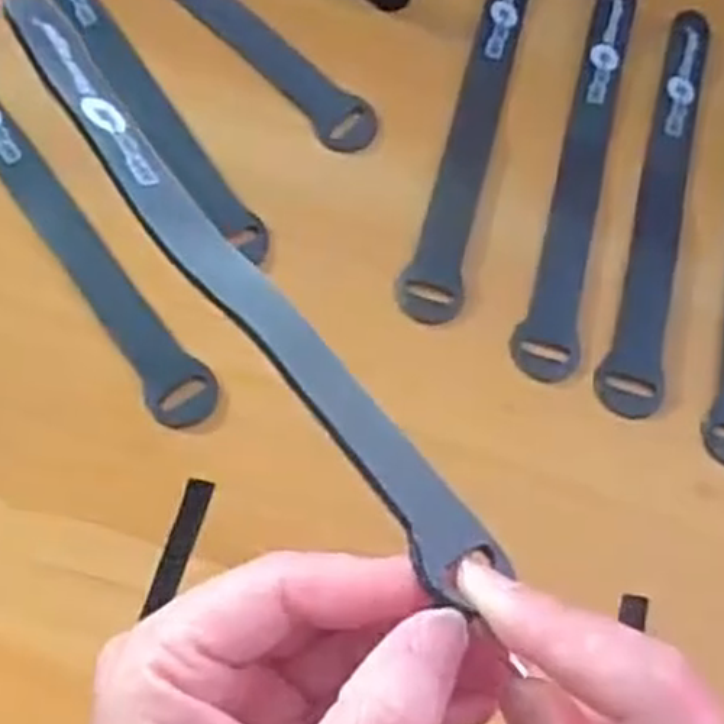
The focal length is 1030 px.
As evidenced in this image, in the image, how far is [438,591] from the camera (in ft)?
0.683

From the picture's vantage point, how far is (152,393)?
383 millimetres

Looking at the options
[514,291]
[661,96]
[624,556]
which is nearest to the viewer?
[624,556]

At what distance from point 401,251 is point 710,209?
13.9cm

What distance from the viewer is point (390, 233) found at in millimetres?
430

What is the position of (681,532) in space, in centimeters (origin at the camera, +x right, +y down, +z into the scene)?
(11.8, 6.3, 39.0)

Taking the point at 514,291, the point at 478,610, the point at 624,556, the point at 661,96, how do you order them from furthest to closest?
the point at 661,96
the point at 514,291
the point at 624,556
the point at 478,610

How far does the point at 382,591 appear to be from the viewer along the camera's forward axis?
210 millimetres

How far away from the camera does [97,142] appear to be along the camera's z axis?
0.258 meters

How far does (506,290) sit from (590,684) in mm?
245

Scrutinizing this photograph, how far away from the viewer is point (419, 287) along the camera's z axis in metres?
0.418

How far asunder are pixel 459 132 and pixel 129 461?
0.664 feet

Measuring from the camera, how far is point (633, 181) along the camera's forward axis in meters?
0.460

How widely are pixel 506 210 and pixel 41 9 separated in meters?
0.225

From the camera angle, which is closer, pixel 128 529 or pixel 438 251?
pixel 128 529

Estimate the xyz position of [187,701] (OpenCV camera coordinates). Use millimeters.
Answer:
(-35, 68, 203)

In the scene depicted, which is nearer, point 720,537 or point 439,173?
point 720,537

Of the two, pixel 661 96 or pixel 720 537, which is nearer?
pixel 720 537

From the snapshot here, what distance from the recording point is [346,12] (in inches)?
18.80

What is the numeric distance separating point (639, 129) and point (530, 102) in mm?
50

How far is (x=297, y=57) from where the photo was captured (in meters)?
0.465

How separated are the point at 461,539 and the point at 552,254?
0.239 meters

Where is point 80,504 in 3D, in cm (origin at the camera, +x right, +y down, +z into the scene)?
(-10.8, 5.5, 38.6)
